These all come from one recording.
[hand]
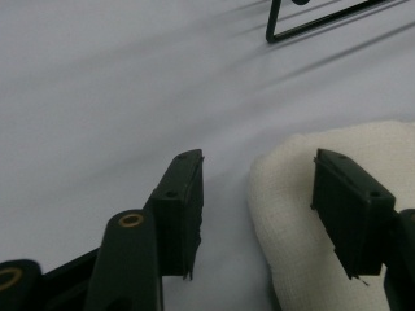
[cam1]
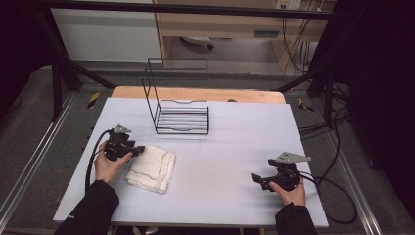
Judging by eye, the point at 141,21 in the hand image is 0.167 m from the camera.
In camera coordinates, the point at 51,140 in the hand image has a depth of 0.136 m.
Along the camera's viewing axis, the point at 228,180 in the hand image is 0.127 m out.
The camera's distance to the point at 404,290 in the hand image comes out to 0.057 m.
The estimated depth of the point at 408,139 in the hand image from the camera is 0.116 m.
